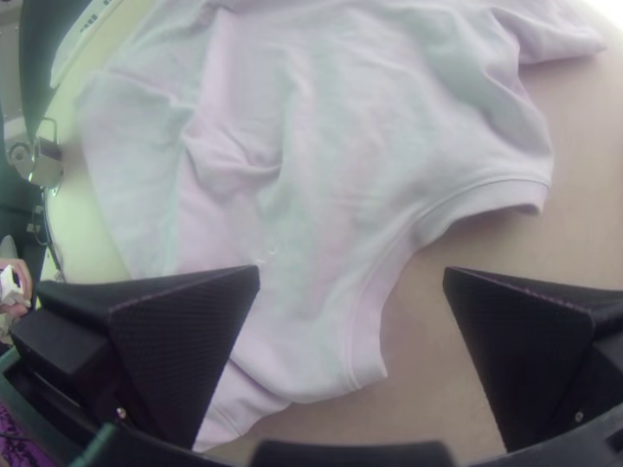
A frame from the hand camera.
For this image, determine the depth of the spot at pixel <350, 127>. 8.0 in
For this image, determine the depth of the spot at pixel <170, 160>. 10.9 in
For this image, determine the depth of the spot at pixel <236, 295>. 3.8 in
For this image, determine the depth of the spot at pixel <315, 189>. 8.5 in
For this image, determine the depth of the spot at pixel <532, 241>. 6.9 in
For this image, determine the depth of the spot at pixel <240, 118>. 9.6 in
